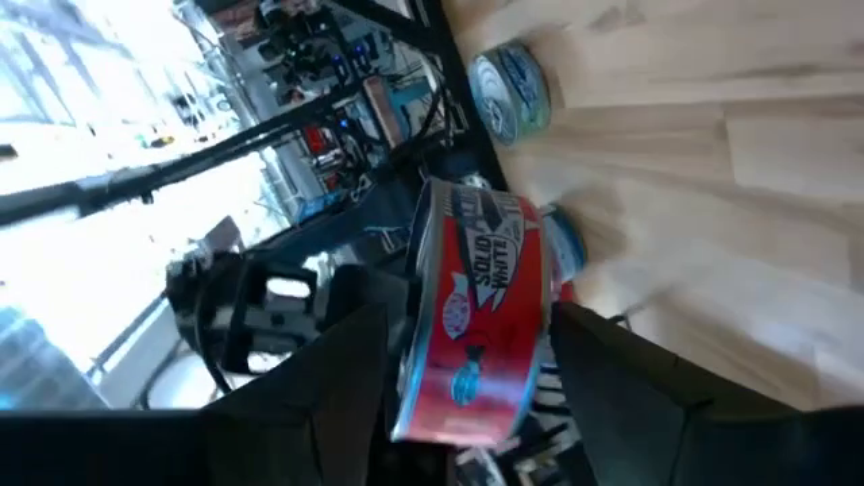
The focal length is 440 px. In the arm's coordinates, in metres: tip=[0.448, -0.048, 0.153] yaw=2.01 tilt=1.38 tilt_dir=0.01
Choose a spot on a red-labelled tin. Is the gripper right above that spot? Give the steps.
Red-labelled tin: at (478, 251)
Where the gripper would land: (475, 323)
Offset right in the picture ≈ -0.017 m
Offset up in the picture ≈ -0.005 m (as if seen from straight overhead; perspective puts the point's pixel above the landing spot)
Picture right, in the arm's axes = (cos(yaw), sin(yaw)) = (cos(2.01), sin(2.01)) = (-0.425, 0.905)
Picture up, in the arm's axes = (-sin(yaw), cos(yaw)) = (-0.905, -0.425)
Move = offset right × picture right + offset up × picture up = -0.017 × (-0.425, 0.905) + (-0.005) × (-0.905, -0.425) = (0.012, -0.013) m
New position = tip + move = (0.448, -0.048) + (0.012, -0.013) = (0.460, -0.061) m
Distance to move = √(0.012² + (-0.013)²) = 0.018 m
Lined up (within 0.02 m)? 0.018 < 0.02, so yes
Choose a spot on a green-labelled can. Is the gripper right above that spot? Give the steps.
Green-labelled can: at (505, 74)
Where the gripper would land: (475, 323)
Offset right in the picture ≈ -0.147 m (as if seen from straight overhead; perspective puts the point's pixel right of the landing spot)
Offset up in the picture ≈ -0.219 m (as if seen from straight overhead; perspective puts the point's pixel above the landing spot)
Picture right, in the arm's axes = (cos(yaw), sin(yaw)) = (cos(2.01), sin(2.01)) = (-0.425, 0.905)
Picture up, in the arm's axes = (-sin(yaw), cos(yaw)) = (-0.905, -0.425)
Move = offset right × picture right + offset up × picture up = -0.147 × (-0.425, 0.905) + (-0.219) × (-0.905, -0.425) = (0.261, -0.040) m
New position = tip + move = (0.448, -0.048) + (0.261, -0.040) = (0.709, -0.088) m
Distance to move = √(0.261² + (-0.040)²) = 0.264 m
Lined up (within 0.02 m)? 0.264 ≥ 0.02, so no
